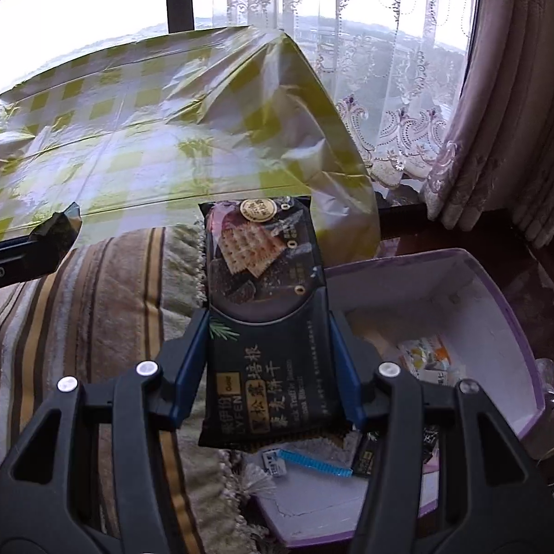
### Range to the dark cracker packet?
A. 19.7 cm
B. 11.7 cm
B. 11.7 cm

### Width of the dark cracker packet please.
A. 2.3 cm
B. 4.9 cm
B. 4.9 cm

